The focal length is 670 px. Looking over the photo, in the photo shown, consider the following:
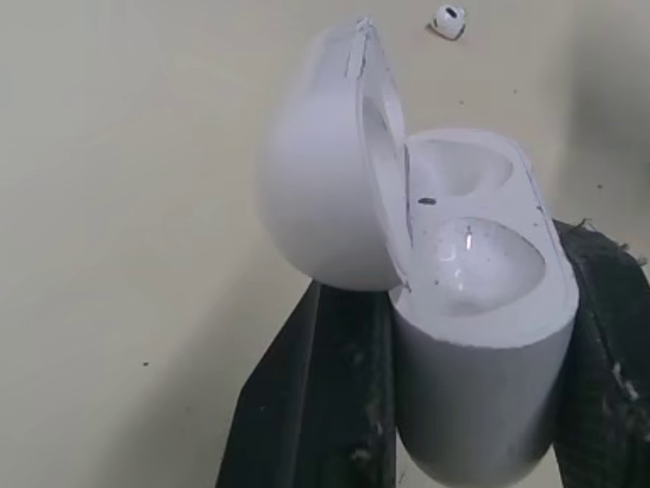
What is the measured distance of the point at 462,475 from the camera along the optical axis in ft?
0.246

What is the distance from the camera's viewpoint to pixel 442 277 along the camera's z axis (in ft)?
0.232

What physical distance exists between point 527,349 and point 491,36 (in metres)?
0.298

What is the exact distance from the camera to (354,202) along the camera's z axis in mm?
62

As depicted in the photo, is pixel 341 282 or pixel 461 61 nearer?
pixel 341 282

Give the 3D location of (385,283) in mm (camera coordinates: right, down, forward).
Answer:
(6, 4, 69)

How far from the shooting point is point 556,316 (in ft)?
0.212

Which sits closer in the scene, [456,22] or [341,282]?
[341,282]

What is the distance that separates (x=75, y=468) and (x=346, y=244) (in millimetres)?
107

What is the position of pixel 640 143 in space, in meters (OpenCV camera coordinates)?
(0.141, -0.045, 0.281)

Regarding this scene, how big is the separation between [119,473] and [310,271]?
0.097 meters

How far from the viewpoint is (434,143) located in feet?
0.316

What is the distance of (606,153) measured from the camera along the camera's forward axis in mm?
271

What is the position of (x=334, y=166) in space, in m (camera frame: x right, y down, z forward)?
(0.001, -0.007, 0.062)

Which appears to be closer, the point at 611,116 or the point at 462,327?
the point at 462,327

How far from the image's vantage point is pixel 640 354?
0.197ft

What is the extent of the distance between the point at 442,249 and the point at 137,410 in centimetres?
10.6

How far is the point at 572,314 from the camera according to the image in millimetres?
65

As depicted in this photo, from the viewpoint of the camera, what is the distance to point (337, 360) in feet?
0.208
